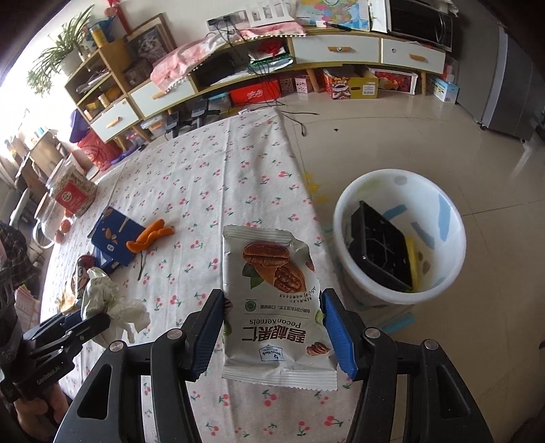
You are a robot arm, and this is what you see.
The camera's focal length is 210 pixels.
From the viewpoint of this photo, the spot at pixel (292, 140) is 31.4 inches away.
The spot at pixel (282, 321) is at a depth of 4.2 inches.
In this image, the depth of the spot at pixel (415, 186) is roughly 10.0 inches.
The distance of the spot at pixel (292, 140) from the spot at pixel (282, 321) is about 32.7 inches.
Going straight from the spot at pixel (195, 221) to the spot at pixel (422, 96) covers 60.2 inches.
